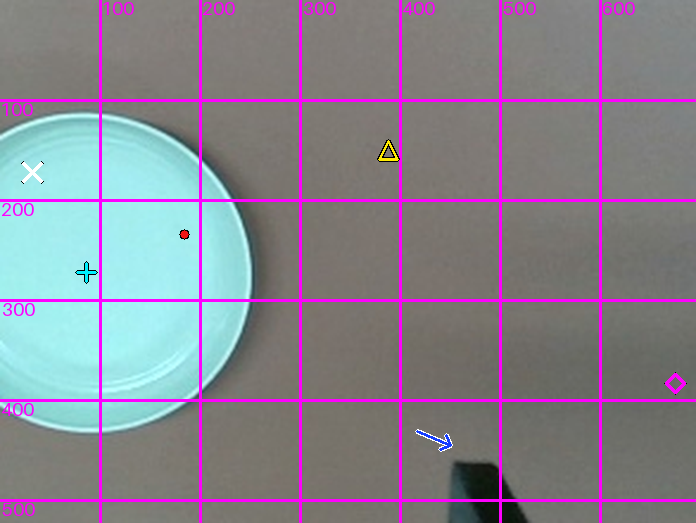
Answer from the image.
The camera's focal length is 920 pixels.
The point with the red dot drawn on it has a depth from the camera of 562 mm.
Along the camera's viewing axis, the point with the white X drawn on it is 542 mm out.
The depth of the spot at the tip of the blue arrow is 620 mm.
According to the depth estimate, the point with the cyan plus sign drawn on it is 564 mm from the camera.
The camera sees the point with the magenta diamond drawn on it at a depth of 622 mm.
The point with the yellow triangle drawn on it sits 567 mm from the camera.
